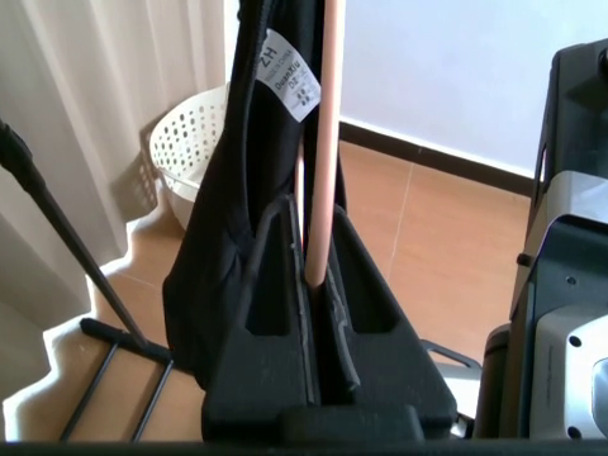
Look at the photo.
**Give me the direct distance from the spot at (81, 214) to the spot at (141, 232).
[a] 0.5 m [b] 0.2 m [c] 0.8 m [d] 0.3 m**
d

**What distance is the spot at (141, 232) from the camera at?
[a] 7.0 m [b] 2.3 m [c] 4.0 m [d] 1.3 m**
d

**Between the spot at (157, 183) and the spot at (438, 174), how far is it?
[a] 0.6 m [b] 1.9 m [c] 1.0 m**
c

